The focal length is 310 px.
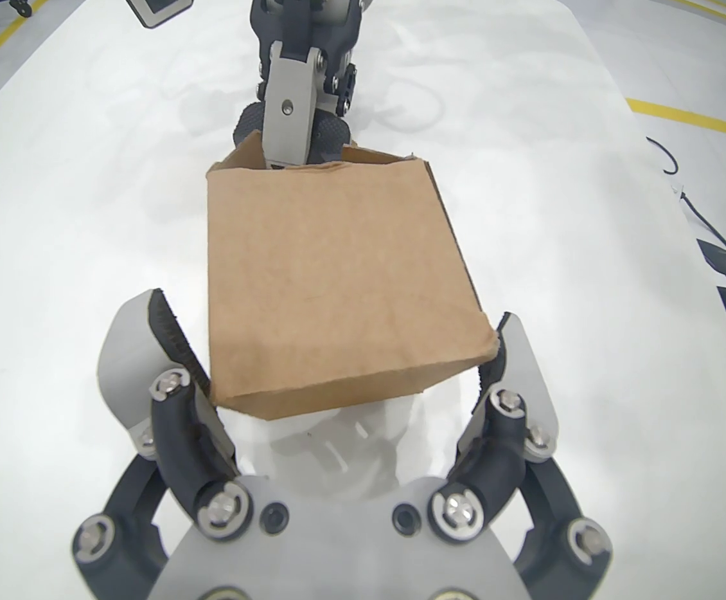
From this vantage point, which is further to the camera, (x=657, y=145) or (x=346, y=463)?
(x=657, y=145)

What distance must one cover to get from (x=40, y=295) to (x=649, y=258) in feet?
1.34

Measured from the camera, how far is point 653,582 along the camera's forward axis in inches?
5.50

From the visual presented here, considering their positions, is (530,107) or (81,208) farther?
(530,107)

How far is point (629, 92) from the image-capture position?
4.660 ft

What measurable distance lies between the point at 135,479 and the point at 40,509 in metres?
0.11

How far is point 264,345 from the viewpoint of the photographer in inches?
3.28

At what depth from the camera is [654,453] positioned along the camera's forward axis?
16.9cm

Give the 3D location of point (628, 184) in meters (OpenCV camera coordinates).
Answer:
(0.228, -0.099, 0.264)

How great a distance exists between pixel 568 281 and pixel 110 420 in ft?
0.92

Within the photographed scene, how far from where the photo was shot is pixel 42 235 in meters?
0.17

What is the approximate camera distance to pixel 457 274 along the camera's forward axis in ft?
0.34

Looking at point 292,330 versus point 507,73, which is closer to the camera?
point 292,330

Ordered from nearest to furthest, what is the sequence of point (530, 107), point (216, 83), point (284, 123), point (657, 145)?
1. point (284, 123)
2. point (216, 83)
3. point (530, 107)
4. point (657, 145)

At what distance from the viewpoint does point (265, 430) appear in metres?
0.15

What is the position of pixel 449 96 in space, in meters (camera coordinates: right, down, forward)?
(0.079, -0.186, 0.281)

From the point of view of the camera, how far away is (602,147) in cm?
28.1

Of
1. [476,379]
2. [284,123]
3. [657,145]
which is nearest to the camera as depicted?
[284,123]

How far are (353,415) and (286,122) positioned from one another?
0.14m

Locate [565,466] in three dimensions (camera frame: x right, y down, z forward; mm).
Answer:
(105, 86, 160)

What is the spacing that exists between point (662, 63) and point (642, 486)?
246.8 centimetres

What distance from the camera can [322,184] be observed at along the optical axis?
0.11 m

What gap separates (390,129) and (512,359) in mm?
220
